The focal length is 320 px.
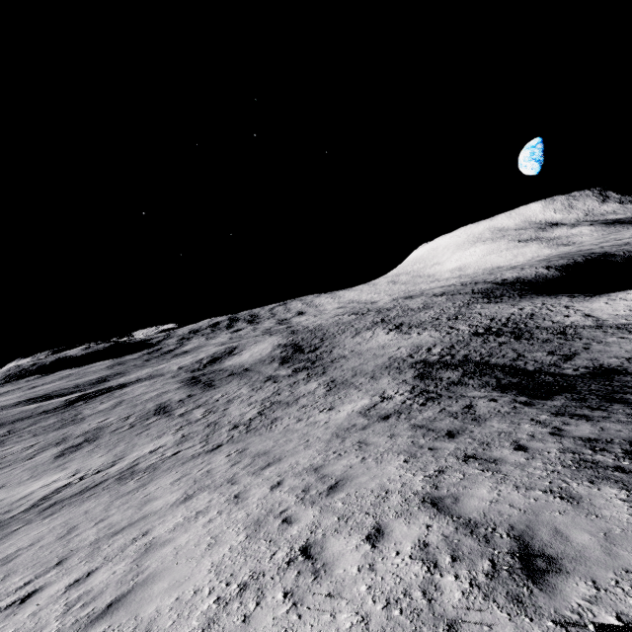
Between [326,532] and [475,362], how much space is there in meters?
23.5

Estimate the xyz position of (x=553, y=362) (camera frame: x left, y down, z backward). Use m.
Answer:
(-15.70, 3.10, -20.89)

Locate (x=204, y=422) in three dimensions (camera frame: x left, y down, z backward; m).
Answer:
(8.26, 7.89, -23.50)

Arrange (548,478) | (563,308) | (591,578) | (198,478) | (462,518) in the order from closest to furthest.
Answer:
1. (591,578)
2. (462,518)
3. (548,478)
4. (198,478)
5. (563,308)

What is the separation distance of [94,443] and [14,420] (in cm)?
3211

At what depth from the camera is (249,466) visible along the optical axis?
10914mm

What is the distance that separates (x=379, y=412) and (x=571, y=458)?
9.69 metres

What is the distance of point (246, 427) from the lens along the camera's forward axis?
19.0 metres

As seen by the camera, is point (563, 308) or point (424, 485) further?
point (563, 308)

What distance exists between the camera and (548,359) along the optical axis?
866 inches

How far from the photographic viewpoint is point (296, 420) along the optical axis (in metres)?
17.8

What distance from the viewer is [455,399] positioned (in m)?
14.8

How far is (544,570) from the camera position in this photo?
321cm

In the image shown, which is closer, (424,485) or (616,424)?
(424,485)

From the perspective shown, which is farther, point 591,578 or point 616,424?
point 616,424

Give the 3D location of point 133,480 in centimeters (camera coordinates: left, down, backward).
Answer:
(790, 713, -1370)

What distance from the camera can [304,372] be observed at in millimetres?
35688

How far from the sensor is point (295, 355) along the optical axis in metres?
51.7

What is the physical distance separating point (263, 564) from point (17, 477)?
25.7 metres

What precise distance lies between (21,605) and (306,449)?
7428 millimetres

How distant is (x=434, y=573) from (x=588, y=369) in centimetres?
1942

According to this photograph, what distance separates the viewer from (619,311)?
107ft

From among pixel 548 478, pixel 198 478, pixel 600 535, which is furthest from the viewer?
pixel 198 478
